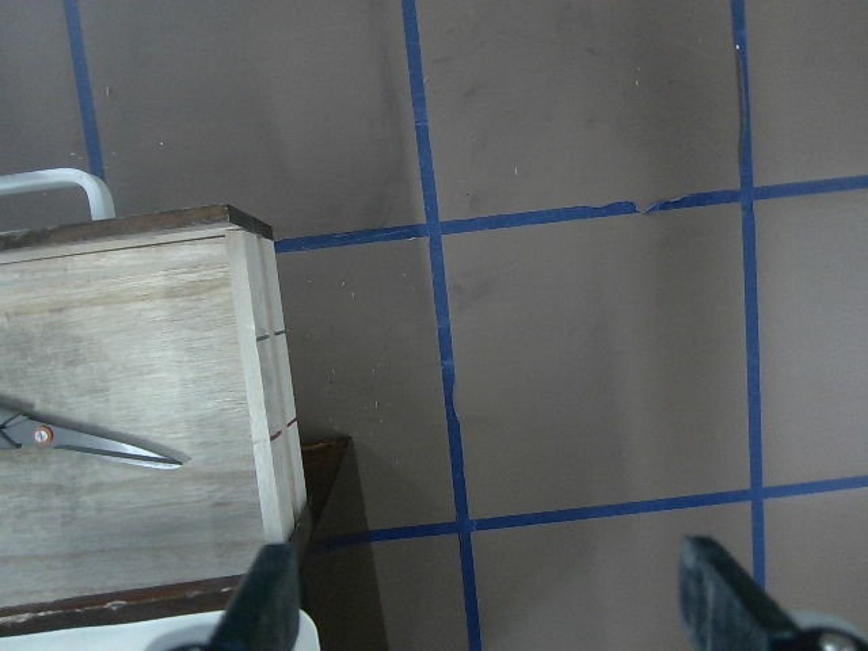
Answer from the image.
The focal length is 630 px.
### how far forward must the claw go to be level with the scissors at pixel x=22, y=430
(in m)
0.198 m

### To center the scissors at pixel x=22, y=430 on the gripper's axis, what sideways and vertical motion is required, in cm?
Left 25.3 cm, then down 2.3 cm

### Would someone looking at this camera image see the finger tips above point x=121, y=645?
Yes

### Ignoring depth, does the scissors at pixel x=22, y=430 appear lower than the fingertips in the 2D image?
No

